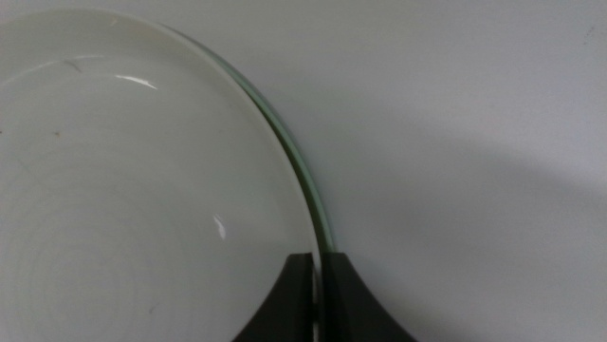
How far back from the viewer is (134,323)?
14.6 cm

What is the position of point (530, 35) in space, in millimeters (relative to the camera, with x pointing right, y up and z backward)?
(68, 40, -125)

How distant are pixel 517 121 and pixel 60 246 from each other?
15.5 centimetres

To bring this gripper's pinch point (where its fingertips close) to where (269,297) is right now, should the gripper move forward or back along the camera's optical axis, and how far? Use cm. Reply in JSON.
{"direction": "back", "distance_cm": 2.8}

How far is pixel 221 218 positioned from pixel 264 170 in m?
0.02

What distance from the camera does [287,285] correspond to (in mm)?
96

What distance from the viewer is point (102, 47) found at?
0.15 meters

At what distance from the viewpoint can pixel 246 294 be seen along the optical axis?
138 millimetres

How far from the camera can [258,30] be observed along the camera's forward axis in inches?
5.61

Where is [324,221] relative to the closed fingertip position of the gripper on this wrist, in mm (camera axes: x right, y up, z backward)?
(2, 16, -20)

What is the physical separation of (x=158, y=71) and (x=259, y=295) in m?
0.08

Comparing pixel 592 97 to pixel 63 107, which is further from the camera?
pixel 63 107

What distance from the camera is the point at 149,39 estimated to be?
142 millimetres

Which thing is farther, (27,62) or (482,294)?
(27,62)

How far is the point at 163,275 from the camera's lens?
5.65 inches

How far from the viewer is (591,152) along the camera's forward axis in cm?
12.2

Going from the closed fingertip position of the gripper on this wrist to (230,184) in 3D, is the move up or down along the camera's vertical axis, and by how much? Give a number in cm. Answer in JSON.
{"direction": "up", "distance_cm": 2.8}

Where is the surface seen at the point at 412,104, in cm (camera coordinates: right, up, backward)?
(3.6, 2.1, -13.3)

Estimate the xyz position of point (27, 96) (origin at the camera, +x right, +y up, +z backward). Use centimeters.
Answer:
(-9.5, 2.7, -15.2)

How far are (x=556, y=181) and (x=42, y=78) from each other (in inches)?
6.71

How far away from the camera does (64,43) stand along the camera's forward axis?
0.484 ft

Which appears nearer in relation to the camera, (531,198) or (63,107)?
(531,198)

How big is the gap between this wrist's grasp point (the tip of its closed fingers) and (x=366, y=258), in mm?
24

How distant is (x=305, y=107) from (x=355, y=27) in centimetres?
3.0
